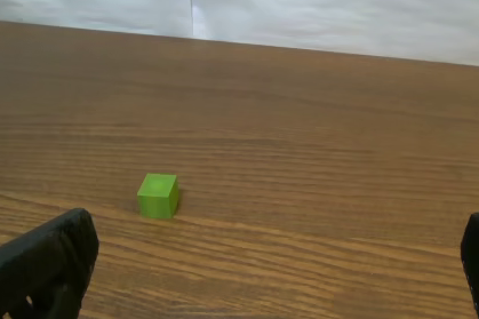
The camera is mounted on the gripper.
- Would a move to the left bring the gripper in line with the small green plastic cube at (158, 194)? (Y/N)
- Y
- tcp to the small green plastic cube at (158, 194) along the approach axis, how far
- 14.5 cm
